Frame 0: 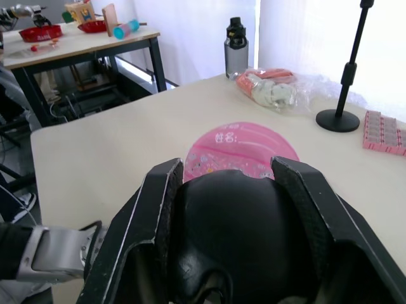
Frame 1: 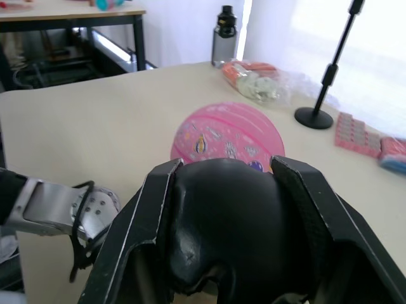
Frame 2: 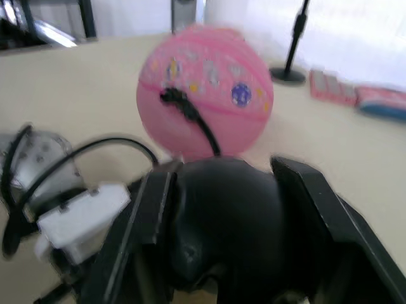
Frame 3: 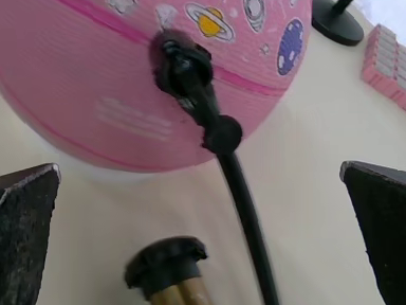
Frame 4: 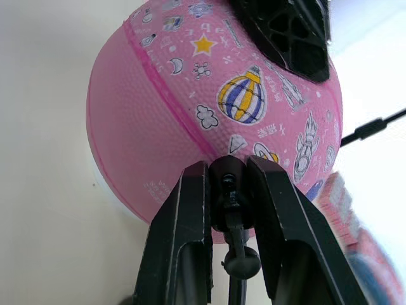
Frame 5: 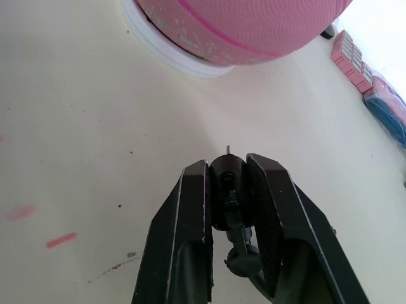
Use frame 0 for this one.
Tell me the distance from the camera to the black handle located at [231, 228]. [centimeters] It's about 6.5 centimetres away.
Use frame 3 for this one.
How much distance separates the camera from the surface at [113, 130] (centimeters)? Looks like 17.8 centimetres.
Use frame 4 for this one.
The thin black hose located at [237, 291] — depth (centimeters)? Looks like 9.2 centimetres.
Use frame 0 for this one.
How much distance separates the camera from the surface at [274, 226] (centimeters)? About 6.5 centimetres.
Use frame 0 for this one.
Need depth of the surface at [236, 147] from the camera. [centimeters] The depth is 31.6 centimetres.
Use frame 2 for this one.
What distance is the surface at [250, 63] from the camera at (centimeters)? It's 26.7 centimetres away.
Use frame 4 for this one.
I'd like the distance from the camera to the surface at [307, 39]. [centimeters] Looks like 10.1 centimetres.
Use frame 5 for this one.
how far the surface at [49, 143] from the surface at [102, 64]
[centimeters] Approximately 6.4 centimetres.
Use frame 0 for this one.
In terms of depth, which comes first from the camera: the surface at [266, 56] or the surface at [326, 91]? The surface at [326, 91], I think.
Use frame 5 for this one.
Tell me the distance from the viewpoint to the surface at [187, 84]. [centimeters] 18.9 centimetres.
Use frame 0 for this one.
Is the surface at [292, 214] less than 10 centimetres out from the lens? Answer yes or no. yes
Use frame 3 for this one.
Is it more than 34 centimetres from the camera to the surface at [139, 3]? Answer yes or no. no
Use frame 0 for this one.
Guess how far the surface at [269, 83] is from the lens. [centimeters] The depth is 70.1 centimetres.
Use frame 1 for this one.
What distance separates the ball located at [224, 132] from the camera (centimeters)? It's 31.7 centimetres away.
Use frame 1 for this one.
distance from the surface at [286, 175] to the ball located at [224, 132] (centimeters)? That's roughly 24.2 centimetres.
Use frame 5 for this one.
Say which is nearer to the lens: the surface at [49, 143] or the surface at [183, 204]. Closer: the surface at [183, 204]
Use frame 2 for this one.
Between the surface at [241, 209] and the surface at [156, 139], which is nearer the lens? The surface at [241, 209].
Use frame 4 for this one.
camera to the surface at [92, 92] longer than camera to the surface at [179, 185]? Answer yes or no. yes
